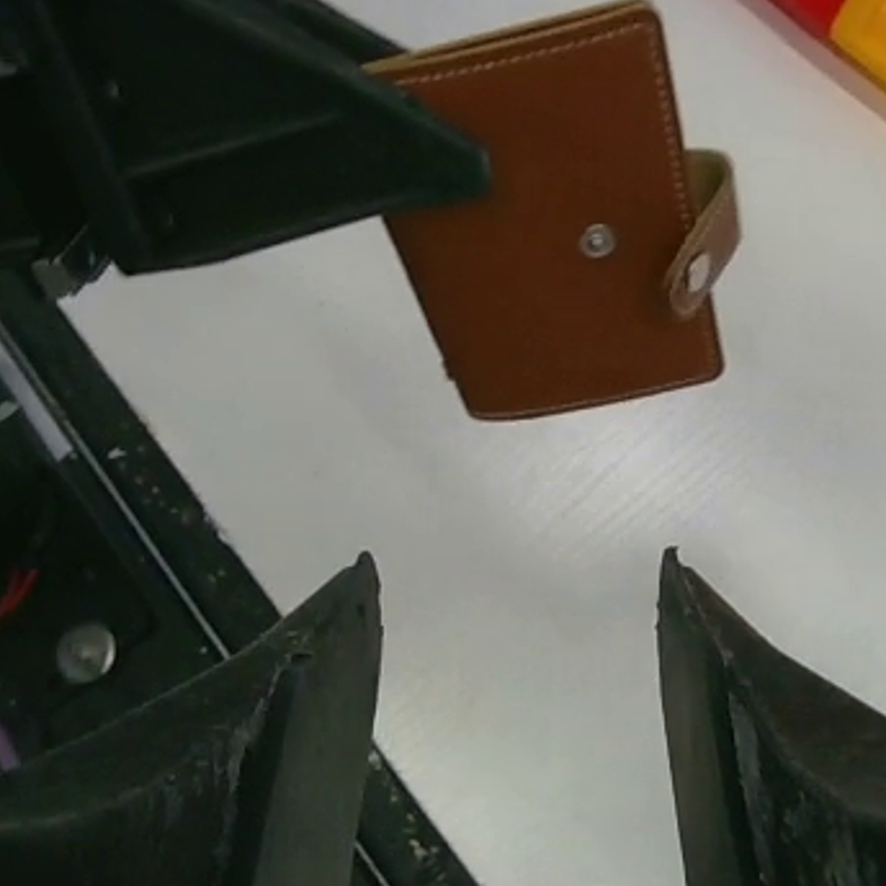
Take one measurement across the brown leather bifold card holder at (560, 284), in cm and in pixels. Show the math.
Real size ≈ 8.5 cm
Edge pixels: (401, 256), (731, 174)
Size in the image = √((731 − 401)² + (256 − 174)²) = 340 px
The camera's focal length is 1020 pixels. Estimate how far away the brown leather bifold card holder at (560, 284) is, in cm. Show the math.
Distance from the camera = focal length × real size ÷ size in the image = 1020 × 8.5 ÷ 340 = 25.5 cm
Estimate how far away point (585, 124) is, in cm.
22.8
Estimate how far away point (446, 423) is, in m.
0.488
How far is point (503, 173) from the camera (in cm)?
23.5
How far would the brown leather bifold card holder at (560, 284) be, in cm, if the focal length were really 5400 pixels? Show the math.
Distance from the camera = focal length × real size ÷ size in the image = 5400 × 8.5 ÷ 340 = 135.0 cm
